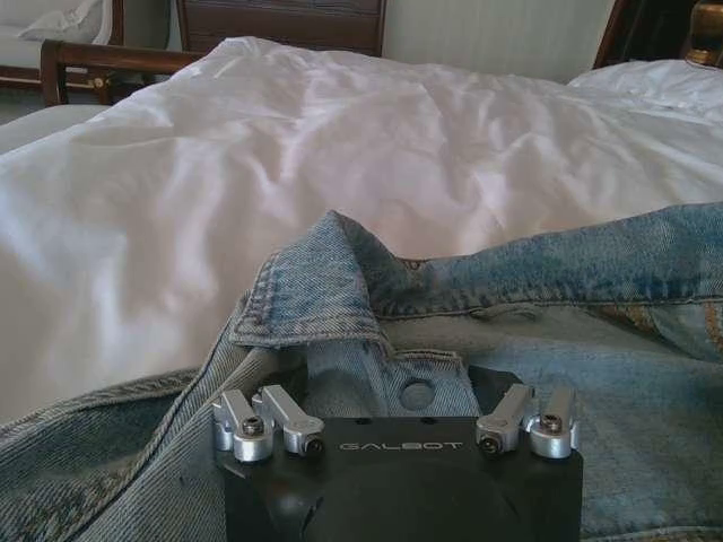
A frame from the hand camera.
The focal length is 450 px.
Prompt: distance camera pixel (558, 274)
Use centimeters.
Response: Approximately 28.5 centimeters.

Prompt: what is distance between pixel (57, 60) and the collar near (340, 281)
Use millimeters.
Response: It's about 1426 millimeters.

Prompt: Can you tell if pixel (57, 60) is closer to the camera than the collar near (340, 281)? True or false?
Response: false

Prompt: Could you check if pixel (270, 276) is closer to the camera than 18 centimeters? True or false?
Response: false

